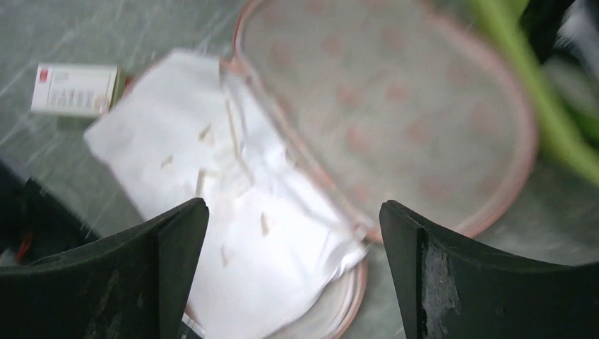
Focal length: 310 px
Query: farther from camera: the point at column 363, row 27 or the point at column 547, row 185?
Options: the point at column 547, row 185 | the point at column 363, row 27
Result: the point at column 363, row 27
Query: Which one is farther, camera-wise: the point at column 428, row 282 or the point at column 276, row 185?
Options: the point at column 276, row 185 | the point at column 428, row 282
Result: the point at column 276, row 185
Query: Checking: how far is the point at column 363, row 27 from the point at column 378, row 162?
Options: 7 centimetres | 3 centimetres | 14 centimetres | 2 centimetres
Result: 14 centimetres
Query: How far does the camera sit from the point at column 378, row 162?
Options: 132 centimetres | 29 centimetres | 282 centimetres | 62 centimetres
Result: 29 centimetres
